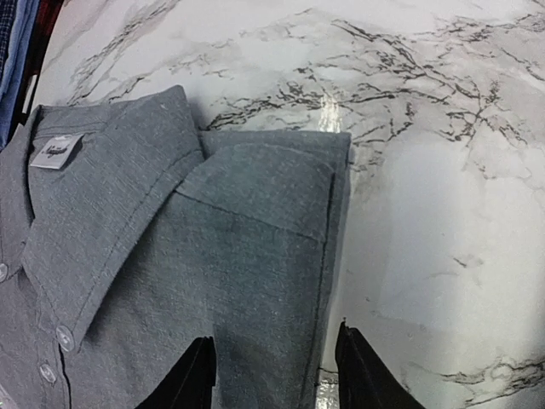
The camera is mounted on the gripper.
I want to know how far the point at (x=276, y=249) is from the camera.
Approximately 10.2 centimeters
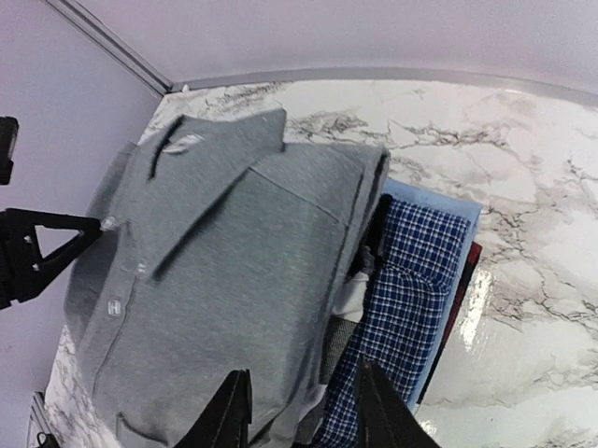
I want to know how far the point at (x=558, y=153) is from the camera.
Approximately 21.1 centimeters
